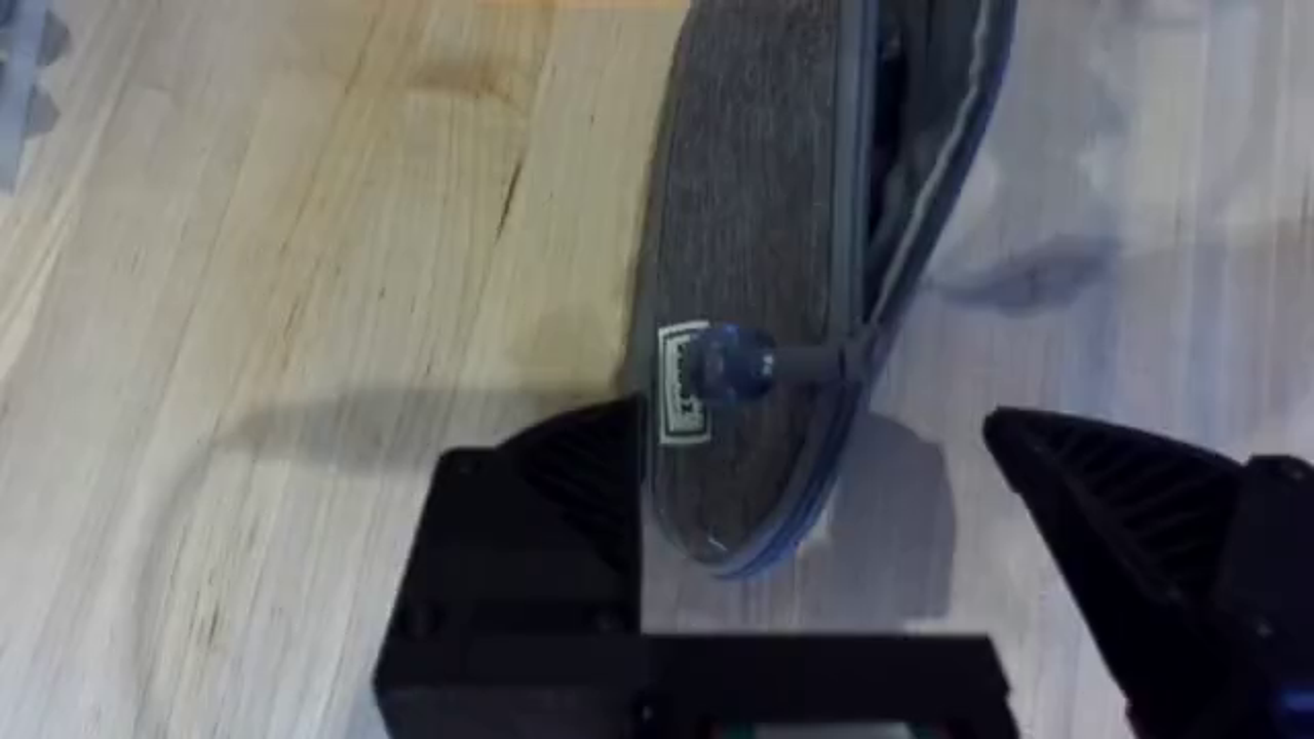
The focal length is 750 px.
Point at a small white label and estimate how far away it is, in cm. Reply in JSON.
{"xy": [686, 421], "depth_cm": 21.3}
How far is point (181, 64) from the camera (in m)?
0.27
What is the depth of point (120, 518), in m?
0.24
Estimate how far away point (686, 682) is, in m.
0.10
